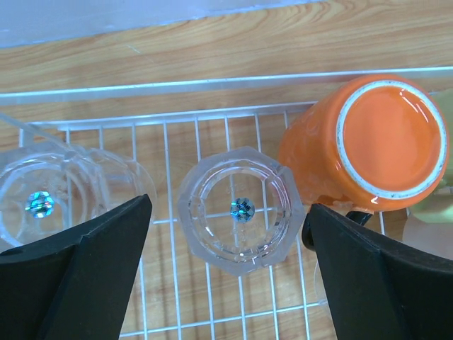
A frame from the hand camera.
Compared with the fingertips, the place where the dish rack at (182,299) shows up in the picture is lower.
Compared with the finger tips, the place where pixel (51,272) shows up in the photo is lower.
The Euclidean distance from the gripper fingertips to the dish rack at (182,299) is 0.159 metres.
